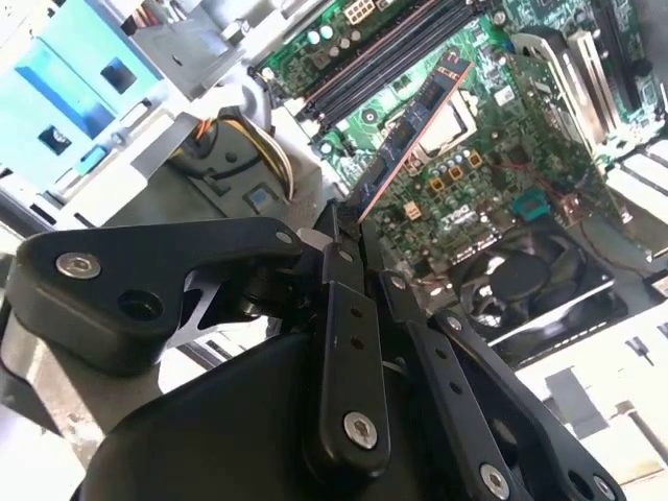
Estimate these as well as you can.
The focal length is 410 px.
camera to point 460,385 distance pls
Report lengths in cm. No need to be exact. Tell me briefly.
Looks like 8 cm.
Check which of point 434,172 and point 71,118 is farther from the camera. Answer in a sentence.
Point 434,172 is further away.
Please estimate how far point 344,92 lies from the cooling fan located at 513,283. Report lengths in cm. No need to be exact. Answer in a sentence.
That's roughly 19 cm.
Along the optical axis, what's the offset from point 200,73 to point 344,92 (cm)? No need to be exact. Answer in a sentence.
My estimate is 10 cm.
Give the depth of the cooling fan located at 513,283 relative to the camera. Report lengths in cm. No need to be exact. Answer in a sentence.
The depth is 30 cm.
